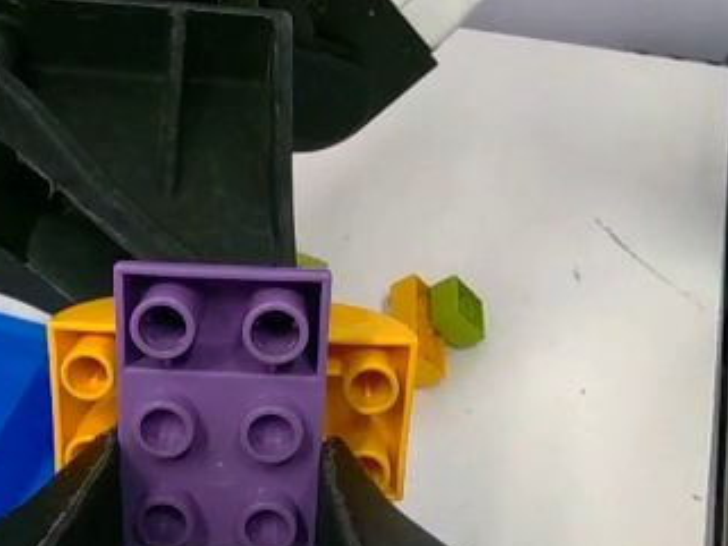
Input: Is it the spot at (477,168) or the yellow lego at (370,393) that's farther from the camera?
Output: The spot at (477,168) is more distant.
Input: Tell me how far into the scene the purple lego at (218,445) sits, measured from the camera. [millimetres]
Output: Roughly 135 mm from the viewpoint.
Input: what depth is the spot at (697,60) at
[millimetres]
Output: I'd estimate 841 mm.
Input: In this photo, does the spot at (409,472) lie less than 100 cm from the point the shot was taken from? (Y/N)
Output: Y.
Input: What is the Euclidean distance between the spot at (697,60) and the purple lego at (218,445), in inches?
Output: Somewhere around 31.5 in.
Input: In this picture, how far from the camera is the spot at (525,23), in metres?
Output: It's 0.849 m away.
